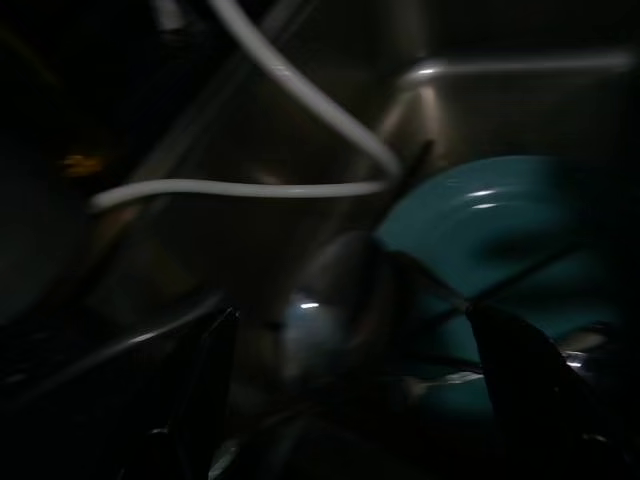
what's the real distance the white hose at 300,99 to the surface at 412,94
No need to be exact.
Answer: 31 centimeters
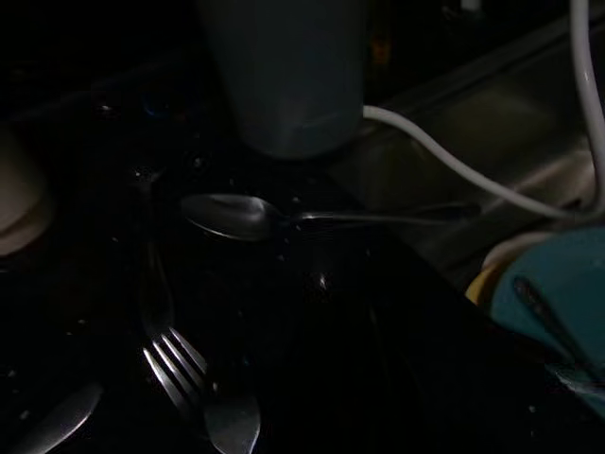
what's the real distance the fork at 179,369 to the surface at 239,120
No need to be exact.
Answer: 20 centimeters
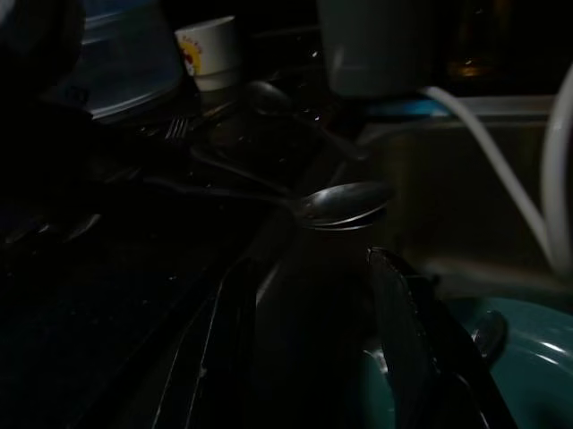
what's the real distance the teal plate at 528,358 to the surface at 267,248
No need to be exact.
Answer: 21 centimeters
